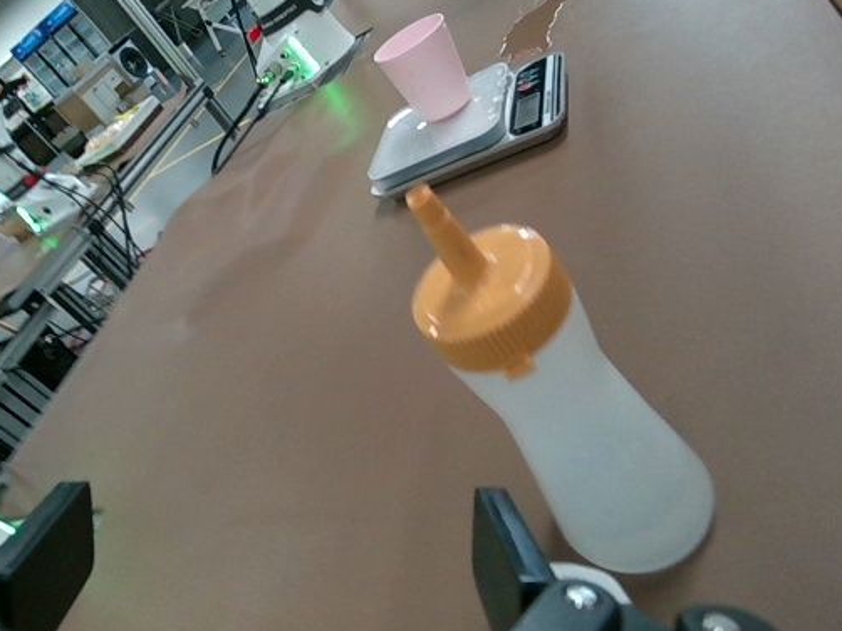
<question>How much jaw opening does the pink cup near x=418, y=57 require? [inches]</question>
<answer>about 2.6 in</answer>
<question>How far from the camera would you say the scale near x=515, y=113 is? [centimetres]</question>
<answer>about 60.6 cm</answer>
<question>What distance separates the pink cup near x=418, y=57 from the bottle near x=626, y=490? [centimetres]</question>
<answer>about 44.9 cm</answer>
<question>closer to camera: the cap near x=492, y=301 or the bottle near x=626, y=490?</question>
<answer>the cap</answer>
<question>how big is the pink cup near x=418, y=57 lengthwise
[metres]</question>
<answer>about 0.100 m</answer>
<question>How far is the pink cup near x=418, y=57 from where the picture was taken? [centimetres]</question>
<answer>about 60.3 cm</answer>
